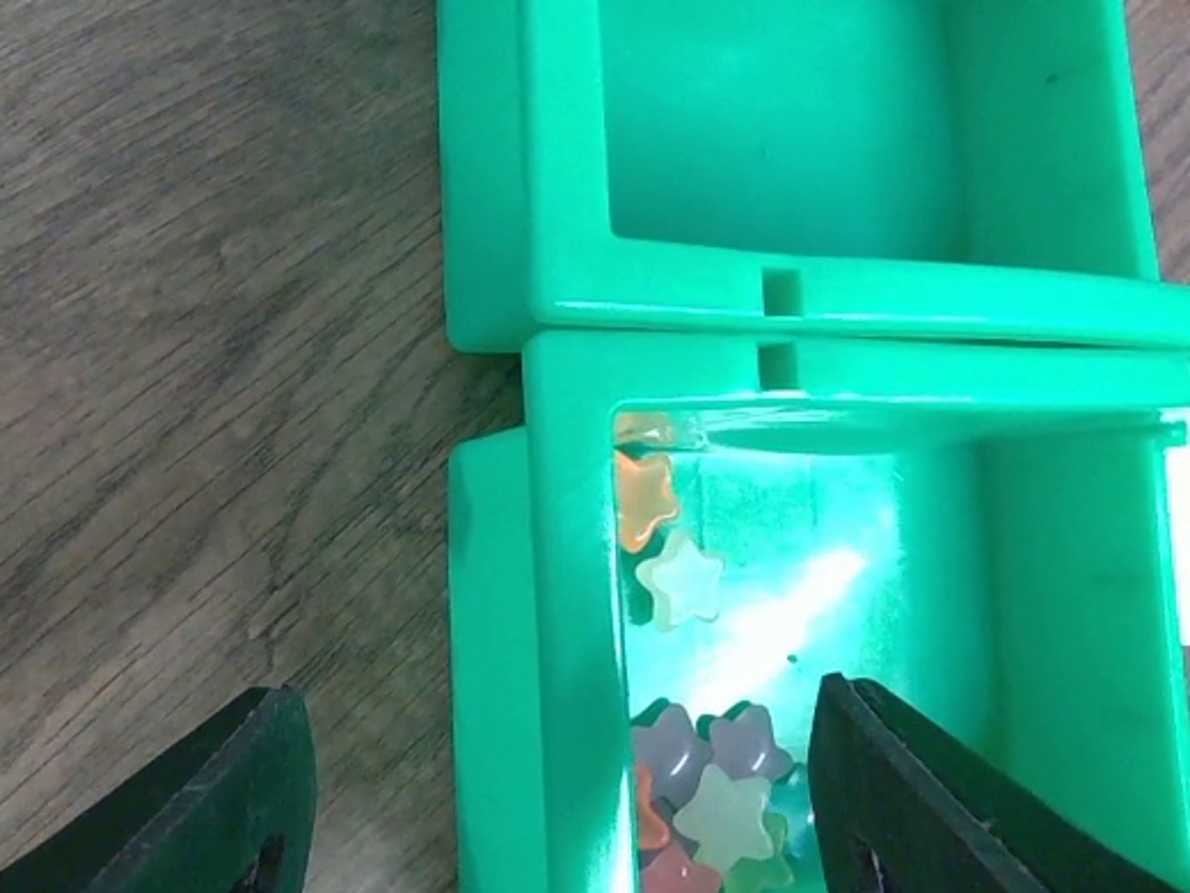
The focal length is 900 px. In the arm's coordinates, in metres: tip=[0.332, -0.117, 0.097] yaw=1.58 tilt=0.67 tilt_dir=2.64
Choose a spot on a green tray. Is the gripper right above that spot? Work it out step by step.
Green tray: pixel (806, 95)
Spot straight below the gripper: (532, 719)
Error right in the picture ≈ 0.099 m
Error up in the picture ≈ 0.130 m
Picture right, in the arm's axes = (cos(yaw), sin(yaw)) = (cos(1.58), sin(1.58)) = (-0.009, 1.000)
Picture up, in the arm's axes = (-sin(yaw), cos(yaw)) = (-1.000, -0.009)
Move = error right × picture right + error up × picture up = 0.099 × (-0.009, 1.000) + 0.130 × (-1.000, -0.009) = (-0.131, 0.098) m
Target = tip + move = (0.332, -0.117) + (-0.131, 0.098) = (0.201, -0.019) m
Distance to move = √((-0.131)² + 0.098²) = 0.164 m
Lined up (within 0.02 m)? 0.164 ≥ 0.02, so no
